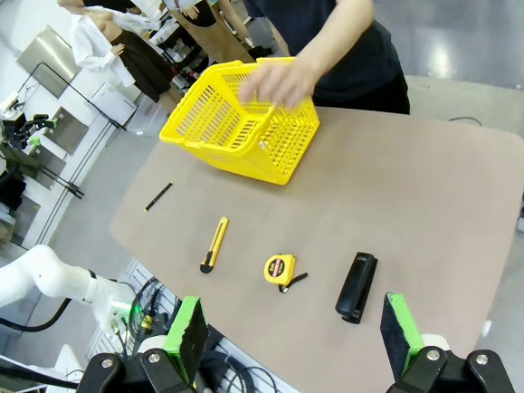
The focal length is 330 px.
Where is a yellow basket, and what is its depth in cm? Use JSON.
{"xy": [258, 139], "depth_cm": 60.5}
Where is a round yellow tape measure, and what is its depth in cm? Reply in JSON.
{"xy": [278, 271], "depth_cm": 63.5}
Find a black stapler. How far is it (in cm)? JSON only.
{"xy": [353, 297], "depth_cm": 50.6}
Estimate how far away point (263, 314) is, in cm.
62.5
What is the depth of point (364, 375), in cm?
47.7
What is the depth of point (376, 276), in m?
0.553
